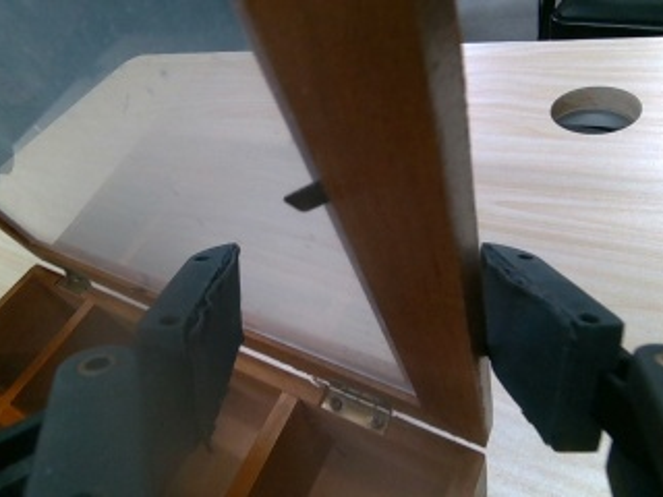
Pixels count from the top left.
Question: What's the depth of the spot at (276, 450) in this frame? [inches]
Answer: 6 inches

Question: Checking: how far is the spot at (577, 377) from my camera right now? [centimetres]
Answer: 7 centimetres

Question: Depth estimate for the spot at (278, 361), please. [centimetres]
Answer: 17 centimetres

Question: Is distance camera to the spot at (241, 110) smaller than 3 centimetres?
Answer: No

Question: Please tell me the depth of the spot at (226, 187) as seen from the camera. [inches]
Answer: 3 inches

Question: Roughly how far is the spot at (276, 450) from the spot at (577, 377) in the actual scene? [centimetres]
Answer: 11 centimetres

